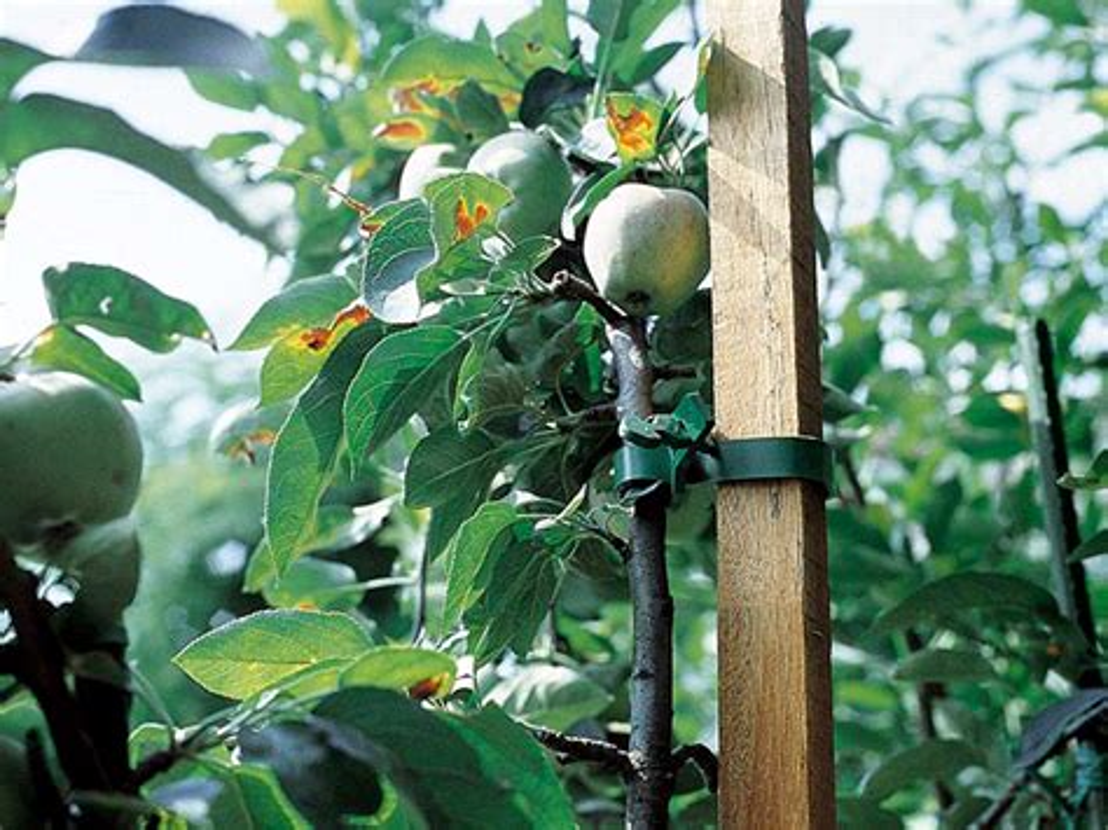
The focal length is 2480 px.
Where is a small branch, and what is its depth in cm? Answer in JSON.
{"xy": [583, 749], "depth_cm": 110.5}
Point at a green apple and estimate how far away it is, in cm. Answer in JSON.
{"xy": [648, 249], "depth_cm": 113.0}
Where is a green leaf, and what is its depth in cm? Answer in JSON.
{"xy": [309, 452], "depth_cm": 115.4}
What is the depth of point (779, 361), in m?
1.11
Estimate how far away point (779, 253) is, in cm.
112.4
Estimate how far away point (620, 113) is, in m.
1.18
